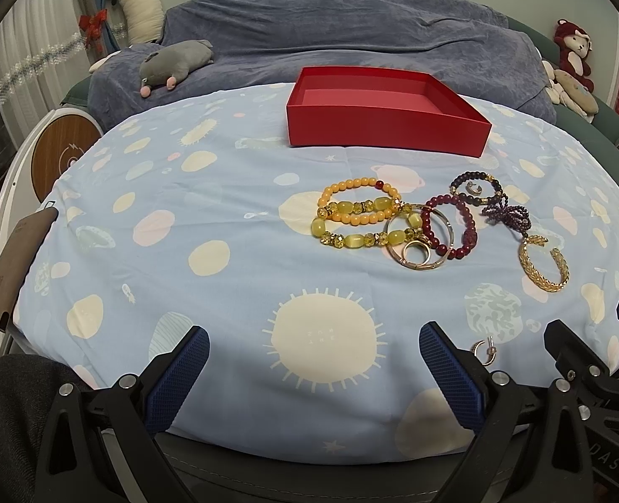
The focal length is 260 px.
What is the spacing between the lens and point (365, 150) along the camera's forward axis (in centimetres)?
26.2

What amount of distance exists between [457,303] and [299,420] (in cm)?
12.0

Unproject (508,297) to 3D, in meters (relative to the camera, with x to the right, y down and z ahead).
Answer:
(0.143, 0.034, 0.144)

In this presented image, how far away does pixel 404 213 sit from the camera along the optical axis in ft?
0.652

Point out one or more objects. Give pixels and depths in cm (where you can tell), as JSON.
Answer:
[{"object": "blue blanket", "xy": [354, 32], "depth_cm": 90.2}, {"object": "gold cuff", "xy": [543, 267]}, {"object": "small earring", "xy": [490, 351], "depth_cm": 12.3}, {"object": "empty red box", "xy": [389, 134], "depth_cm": 25.2}, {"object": "dark red bead bracelet", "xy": [469, 229]}, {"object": "thin gold bangle", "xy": [421, 266]}]

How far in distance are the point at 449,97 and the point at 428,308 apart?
34.9cm

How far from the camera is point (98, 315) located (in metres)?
0.151

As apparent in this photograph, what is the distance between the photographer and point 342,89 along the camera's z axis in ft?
1.342

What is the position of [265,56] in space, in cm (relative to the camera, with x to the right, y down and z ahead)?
(-21.4, -92.9, 96.4)

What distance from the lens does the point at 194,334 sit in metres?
0.100

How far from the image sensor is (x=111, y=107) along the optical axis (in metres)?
0.774

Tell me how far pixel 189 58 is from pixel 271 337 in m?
1.221

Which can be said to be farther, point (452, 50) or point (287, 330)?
point (452, 50)

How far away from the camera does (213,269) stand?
176mm

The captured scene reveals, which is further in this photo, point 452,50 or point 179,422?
point 452,50

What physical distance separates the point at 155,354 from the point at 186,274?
0.210 ft

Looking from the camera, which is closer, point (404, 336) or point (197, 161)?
point (404, 336)

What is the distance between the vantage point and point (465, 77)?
0.730 m
